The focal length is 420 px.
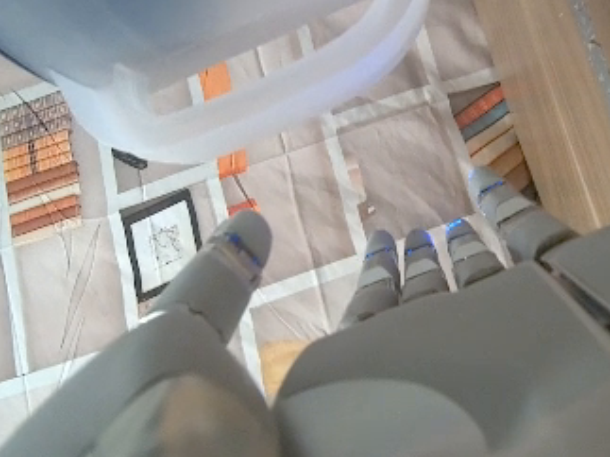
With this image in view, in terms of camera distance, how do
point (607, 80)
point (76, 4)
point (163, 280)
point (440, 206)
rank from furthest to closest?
point (163, 280) → point (440, 206) → point (607, 80) → point (76, 4)

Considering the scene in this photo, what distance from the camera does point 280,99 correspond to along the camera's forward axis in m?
0.16

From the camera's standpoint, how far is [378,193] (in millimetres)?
513

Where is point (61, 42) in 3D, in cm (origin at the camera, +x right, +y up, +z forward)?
(-8.1, 6.0, 16.7)

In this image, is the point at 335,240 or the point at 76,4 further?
the point at 335,240

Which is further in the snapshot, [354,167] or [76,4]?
[354,167]

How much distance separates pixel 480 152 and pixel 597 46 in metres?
0.26

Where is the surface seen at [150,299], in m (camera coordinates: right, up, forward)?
(-0.182, -0.078, 0.597)

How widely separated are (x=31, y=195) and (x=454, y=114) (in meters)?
0.57

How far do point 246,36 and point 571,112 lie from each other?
0.27 meters

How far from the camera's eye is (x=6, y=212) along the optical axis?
0.68m

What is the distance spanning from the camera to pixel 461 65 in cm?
51.5

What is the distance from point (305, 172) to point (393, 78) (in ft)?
0.53

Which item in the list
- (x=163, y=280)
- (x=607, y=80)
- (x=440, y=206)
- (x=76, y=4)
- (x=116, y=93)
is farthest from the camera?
(x=163, y=280)

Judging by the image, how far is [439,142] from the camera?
0.50 meters

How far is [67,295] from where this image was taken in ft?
2.09

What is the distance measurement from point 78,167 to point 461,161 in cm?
51.1

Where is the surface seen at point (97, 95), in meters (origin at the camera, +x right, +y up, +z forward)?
(-0.076, 0.048, 0.183)

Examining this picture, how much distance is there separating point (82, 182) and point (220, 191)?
0.641 feet

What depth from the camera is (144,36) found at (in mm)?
170

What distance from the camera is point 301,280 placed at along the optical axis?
1.745ft

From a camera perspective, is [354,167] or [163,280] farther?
[163,280]

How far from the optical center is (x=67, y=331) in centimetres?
63.0
